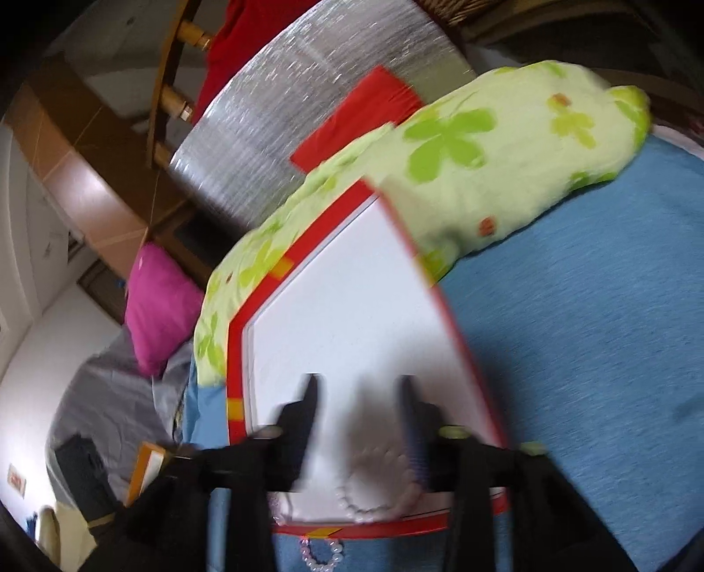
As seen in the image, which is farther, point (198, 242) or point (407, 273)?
point (198, 242)

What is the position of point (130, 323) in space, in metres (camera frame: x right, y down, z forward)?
(-0.827, 0.048, 0.737)

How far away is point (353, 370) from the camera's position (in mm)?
202

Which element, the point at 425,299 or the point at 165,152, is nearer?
the point at 425,299

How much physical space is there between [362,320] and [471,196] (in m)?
0.138

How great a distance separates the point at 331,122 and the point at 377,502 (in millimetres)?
824

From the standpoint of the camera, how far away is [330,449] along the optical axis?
7.64 inches

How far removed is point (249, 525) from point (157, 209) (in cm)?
109.2

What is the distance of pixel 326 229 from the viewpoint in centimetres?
26.8

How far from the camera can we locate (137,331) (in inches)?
27.08

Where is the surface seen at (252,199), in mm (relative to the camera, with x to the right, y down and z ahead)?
(-376, -403, 871)

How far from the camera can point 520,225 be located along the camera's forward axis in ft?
0.684

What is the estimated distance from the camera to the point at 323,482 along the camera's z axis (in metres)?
0.188

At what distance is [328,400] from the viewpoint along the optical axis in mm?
211

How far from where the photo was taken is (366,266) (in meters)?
0.225

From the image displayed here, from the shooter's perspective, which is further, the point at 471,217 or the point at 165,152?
the point at 165,152

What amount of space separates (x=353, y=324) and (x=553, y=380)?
0.504ft

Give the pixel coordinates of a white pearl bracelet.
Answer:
[379, 489]
